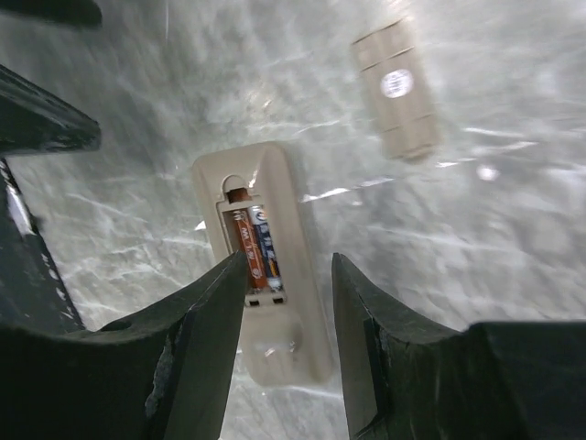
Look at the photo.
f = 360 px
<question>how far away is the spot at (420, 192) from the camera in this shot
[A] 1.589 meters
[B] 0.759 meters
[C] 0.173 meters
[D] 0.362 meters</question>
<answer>[C]</answer>
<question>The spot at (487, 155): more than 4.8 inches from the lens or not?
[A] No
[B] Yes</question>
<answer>[B]</answer>
